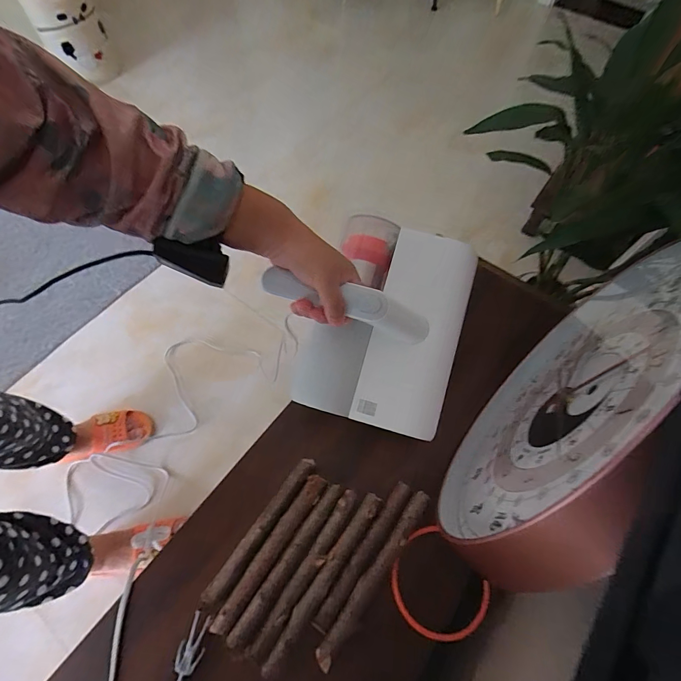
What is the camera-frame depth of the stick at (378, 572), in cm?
41.5
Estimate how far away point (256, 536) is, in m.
0.432
